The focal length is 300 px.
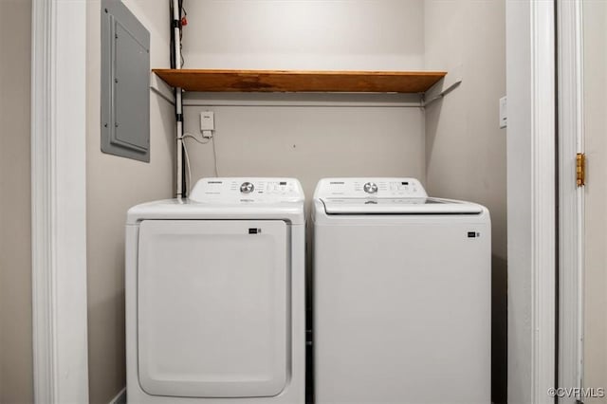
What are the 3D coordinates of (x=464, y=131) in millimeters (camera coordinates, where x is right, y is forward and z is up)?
(801, 1490, 352)

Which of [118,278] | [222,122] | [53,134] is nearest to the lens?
[53,134]

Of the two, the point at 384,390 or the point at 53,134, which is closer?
the point at 53,134

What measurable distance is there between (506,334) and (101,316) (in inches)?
62.8

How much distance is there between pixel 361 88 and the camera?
72.2 inches

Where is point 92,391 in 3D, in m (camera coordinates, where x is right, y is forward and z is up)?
(-0.77, 1.09, -0.69)

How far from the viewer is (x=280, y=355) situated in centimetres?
106

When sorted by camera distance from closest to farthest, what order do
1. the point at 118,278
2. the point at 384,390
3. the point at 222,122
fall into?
the point at 384,390 < the point at 118,278 < the point at 222,122

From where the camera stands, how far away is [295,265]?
41.8 inches

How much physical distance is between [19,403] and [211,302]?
2.00 feet

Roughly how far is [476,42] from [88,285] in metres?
1.90

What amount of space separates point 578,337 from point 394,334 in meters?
0.56

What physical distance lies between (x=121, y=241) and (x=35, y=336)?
46 centimetres

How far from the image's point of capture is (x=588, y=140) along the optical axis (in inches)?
36.0

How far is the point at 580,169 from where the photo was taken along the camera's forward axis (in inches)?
36.2

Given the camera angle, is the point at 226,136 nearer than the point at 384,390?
No

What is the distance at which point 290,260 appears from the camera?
1.07 metres

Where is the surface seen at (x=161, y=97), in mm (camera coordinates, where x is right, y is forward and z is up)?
(-805, 1698, 595)

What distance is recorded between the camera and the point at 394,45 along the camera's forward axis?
1928 millimetres

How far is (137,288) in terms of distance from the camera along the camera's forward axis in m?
1.05

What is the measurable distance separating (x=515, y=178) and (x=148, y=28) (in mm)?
1795

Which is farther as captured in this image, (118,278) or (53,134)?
(118,278)

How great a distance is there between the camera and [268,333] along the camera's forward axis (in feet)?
3.46
